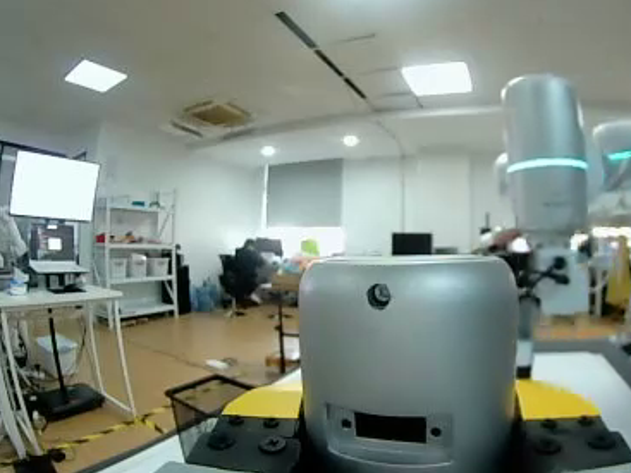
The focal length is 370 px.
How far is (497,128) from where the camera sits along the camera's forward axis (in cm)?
403.3

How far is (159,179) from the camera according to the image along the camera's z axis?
16.386 feet

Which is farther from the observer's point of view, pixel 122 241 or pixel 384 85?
pixel 122 241

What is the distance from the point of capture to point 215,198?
18.822 ft

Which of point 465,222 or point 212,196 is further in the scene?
point 212,196

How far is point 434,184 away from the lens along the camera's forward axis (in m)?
4.917

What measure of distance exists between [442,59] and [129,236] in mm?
4258

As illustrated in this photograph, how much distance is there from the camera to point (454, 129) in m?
4.269

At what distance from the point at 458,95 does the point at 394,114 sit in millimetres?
817

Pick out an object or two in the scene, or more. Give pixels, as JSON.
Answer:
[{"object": "inspection probe", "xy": [410, 336]}]

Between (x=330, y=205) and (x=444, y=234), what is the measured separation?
1.756 metres

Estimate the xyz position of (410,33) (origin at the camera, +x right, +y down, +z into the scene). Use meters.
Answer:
(0.653, -1.596, 2.472)

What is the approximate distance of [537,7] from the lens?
5.917 ft

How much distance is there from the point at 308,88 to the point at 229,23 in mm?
1367

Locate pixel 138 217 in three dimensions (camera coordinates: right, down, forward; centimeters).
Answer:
(-259.3, -24.5, 482.3)

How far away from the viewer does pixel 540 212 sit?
0.333 metres

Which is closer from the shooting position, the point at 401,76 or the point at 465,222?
the point at 401,76

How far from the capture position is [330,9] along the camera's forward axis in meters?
2.241
